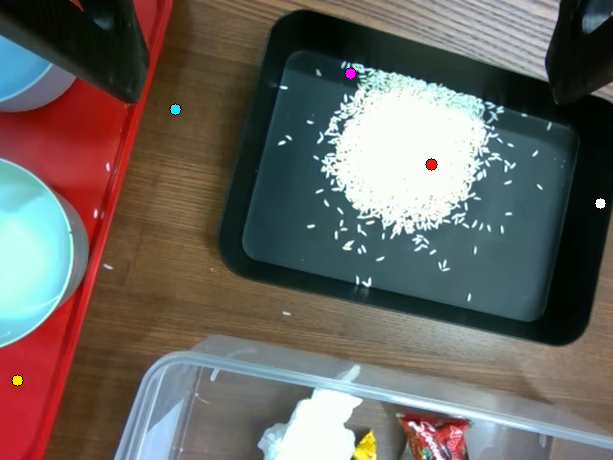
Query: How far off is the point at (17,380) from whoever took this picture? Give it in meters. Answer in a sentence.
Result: Seen from the camera, the point at (17,380) lies at a depth of 0.308 m.
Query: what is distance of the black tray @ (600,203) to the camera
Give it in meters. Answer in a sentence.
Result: The black tray @ (600,203) appears at a camera distance of 0.294 m.
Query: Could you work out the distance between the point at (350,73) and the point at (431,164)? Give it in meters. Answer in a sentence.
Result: The direct distance between the point at (350,73) and the point at (431,164) works out to 0.094 m.
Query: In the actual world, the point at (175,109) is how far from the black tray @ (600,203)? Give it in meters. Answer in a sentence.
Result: distance from the point at (175,109) to the black tray @ (600,203) is roughly 0.328 m
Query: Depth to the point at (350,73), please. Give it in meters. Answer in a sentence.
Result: The picture puts the point at (350,73) at a depth of 0.316 m.
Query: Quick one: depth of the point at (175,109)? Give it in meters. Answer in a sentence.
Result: From where the picture was taken, the point at (175,109) is about 0.317 m away.
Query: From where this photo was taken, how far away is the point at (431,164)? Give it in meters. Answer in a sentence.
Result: The point at (431,164) appears at a camera distance of 0.317 m.
